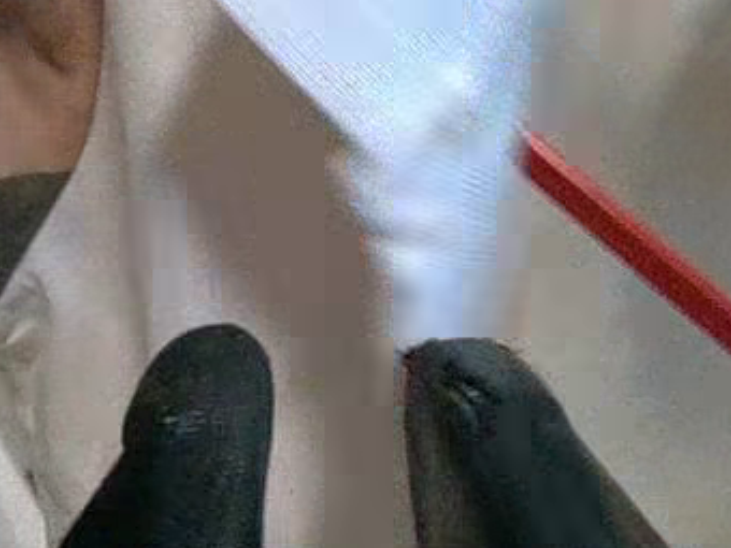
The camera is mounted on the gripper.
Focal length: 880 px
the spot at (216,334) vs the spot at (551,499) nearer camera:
spot at (551,499)
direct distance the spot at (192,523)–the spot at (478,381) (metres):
0.031
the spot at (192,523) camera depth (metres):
0.064
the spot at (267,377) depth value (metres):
0.091
